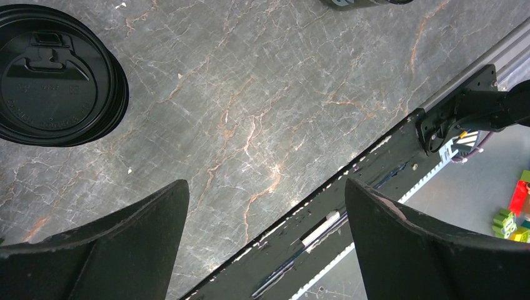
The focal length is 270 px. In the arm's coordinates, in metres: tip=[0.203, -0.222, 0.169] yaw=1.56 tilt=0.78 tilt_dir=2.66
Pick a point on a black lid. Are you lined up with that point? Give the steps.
Black lid: pixel (65, 89)
Spot straight below the gripper: (206, 141)
Gap right in the image ≈ -0.110 m
Gap up in the image ≈ 0.054 m
Image right, in the arm's axes = (cos(yaw), sin(yaw)) = (cos(1.56), sin(1.56)) = (0.011, 1.000)
Image up, in the arm's axes = (-sin(yaw), cos(yaw)) = (-1.000, 0.011)
Move = gap right × image right + gap up × image up = -0.110 × (0.011, 1.000) + 0.054 × (-1.000, 0.011) = (-0.055, -0.109) m
Goal = tip + move = (0.203, -0.222) + (-0.055, -0.109) = (0.148, -0.331) m
Length of the move = √((-0.055)² + (-0.109)²) = 0.122 m
Lined up (within 0.02 m)? 0.122 ≥ 0.02, so no
